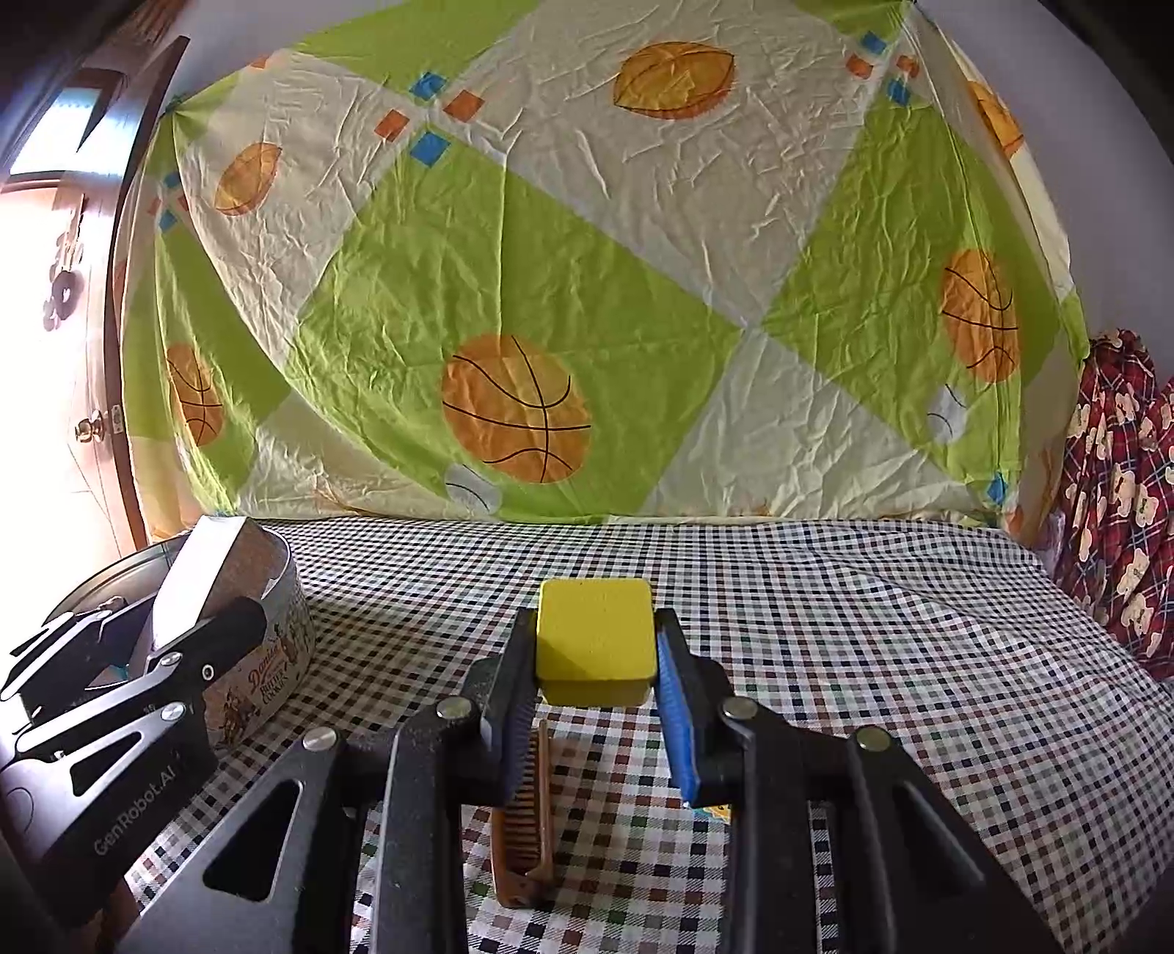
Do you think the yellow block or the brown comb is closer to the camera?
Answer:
The yellow block is nearer the lens.
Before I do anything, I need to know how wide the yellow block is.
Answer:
About 1.1 inches, judging by the image.
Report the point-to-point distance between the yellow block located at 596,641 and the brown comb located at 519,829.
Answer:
roughly 4.3 inches
